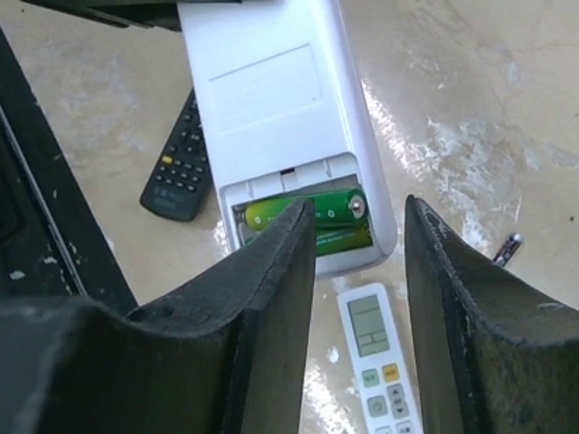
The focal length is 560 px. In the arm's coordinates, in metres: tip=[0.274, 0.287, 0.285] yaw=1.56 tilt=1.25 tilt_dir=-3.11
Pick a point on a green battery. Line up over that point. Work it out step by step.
Green battery: at (338, 209)
Spot straight below the gripper: (362, 215)
Gap right in the image ≈ -0.006 m
Gap up in the image ≈ 0.002 m
Image right, in the arm's axes = (cos(yaw), sin(yaw)) = (cos(1.56), sin(1.56)) = (0.011, 1.000)
Image up, in the arm's axes = (-sin(yaw), cos(yaw)) = (-1.000, 0.011)
Move = gap right × image right + gap up × image up = -0.006 × (0.011, 1.000) + 0.002 × (-1.000, 0.011) = (-0.002, -0.006) m
Goal = tip + move = (0.274, 0.287) + (-0.002, -0.006) = (0.272, 0.281) m
Distance to move = √((-0.002)² + (-0.006)²) = 0.006 m
Lined up to begin with (within 0.02 m)? 0.006 < 0.02, so yes
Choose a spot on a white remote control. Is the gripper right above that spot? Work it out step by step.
White remote control: at (369, 326)
Spot straight below the gripper: (362, 215)
Gap right in the image ≈ -0.029 m
Gap up in the image ≈ -0.019 m
Image right, in the arm's axes = (cos(yaw), sin(yaw)) = (cos(1.56), sin(1.56)) = (0.011, 1.000)
Image up, in the arm's axes = (-sin(yaw), cos(yaw)) = (-1.000, 0.011)
Move = gap right × image right + gap up × image up = -0.029 × (0.011, 1.000) + (-0.019) × (-1.000, 0.011) = (0.019, -0.029) m
Goal = tip + move = (0.274, 0.287) + (0.019, -0.029) = (0.293, 0.258) m
Distance to move = √(0.019² + (-0.029)²) = 0.035 m
Lined up (within 0.02 m)? 0.035 ≥ 0.02, so no
